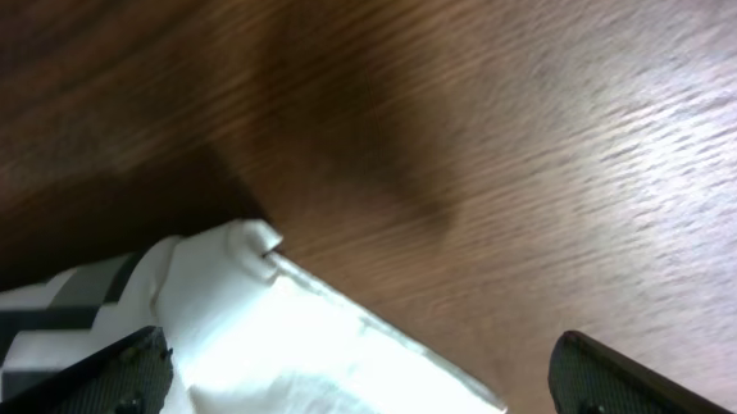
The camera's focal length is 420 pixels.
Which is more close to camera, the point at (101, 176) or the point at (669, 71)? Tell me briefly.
The point at (669, 71), by the look of it.
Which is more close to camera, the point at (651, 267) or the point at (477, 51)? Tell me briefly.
The point at (477, 51), by the look of it.
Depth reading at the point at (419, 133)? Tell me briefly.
Depth: 10.7cm.
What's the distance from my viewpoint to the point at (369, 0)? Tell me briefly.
Roughly 9.1cm.
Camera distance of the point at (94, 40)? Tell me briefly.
The point at (94, 40) sits about 9.9cm away.
